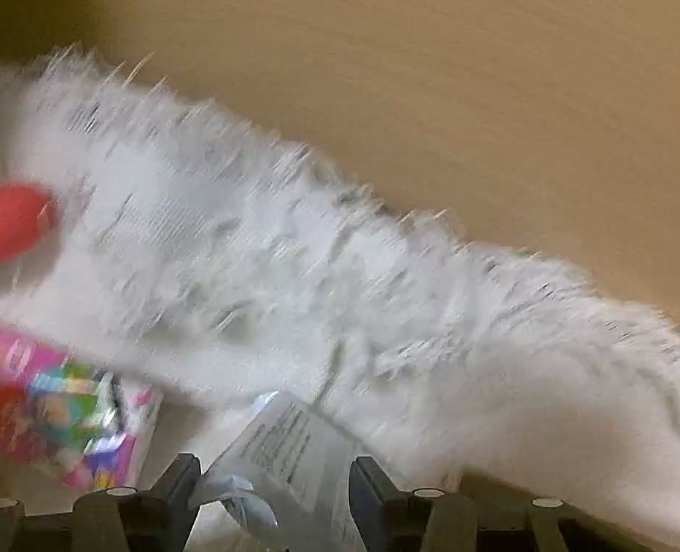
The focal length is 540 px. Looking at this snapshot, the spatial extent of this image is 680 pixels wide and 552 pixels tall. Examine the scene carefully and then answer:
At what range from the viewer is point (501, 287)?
20.1 cm

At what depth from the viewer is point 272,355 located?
0.700 feet

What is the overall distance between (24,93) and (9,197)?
0.046 meters

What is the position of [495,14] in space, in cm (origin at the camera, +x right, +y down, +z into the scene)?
(5.4, -8.9, 16.4)

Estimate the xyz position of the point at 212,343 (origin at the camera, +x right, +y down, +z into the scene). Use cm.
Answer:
(-5.2, 2.7, 21.6)

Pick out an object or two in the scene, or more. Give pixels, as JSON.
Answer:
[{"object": "pale tissue packet", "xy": [296, 453]}]

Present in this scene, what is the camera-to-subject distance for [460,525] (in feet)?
0.259

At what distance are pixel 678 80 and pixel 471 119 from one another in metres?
0.080

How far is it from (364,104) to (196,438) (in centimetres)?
15.6

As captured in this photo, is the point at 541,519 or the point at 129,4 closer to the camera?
the point at 541,519

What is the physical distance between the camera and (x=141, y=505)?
0.094m

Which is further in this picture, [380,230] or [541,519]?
[380,230]

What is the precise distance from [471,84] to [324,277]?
89 mm

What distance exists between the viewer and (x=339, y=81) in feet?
0.648

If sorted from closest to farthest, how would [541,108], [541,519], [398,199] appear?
[541,519] < [541,108] < [398,199]

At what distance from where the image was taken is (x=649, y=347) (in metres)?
0.200

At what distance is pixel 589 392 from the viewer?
20.1cm

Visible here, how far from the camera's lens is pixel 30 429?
19.8 cm
